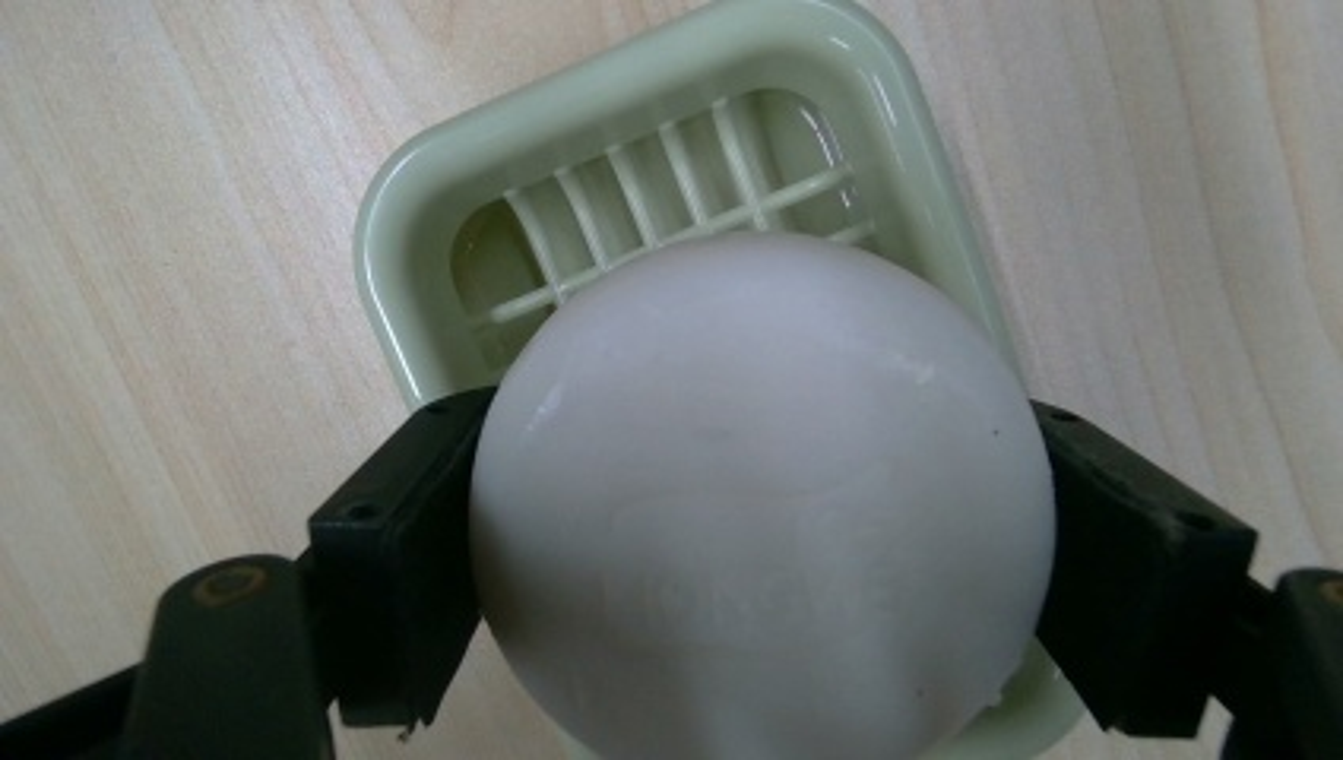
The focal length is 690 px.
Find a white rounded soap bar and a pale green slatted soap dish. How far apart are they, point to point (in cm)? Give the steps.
White rounded soap bar: at (761, 498), depth ~ 6.5 cm
Pale green slatted soap dish: at (742, 121), depth ~ 11.5 cm
Offset in the image plane ~ 5.5 cm
Depth offset = 11.5 - 6.5 = 5.0 cm
Total distance = sqrt(offset in the image plane**2 + depth offset**2) = sqrt(5.5**2 + 5.0**2) = 7.4 cm
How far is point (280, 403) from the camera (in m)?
0.137
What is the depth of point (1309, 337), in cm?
12.4
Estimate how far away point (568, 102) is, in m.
0.094
